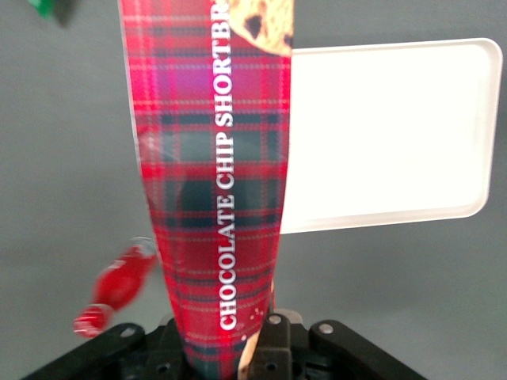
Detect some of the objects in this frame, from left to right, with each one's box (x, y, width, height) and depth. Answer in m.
1. red plastic bottle: [74, 238, 83, 100], 0.359 m
2. white rectangular tray: [281, 39, 221, 195], 0.464 m

